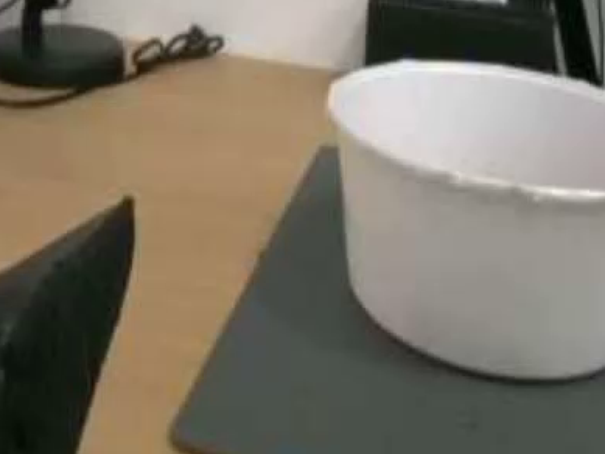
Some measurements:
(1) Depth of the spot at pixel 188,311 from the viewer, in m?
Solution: 0.459 m.
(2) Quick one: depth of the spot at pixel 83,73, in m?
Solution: 0.804 m.
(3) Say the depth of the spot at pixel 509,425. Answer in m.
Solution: 0.375 m.
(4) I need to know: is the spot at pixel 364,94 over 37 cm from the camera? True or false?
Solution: True.
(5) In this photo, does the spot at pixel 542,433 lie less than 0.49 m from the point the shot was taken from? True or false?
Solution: True.
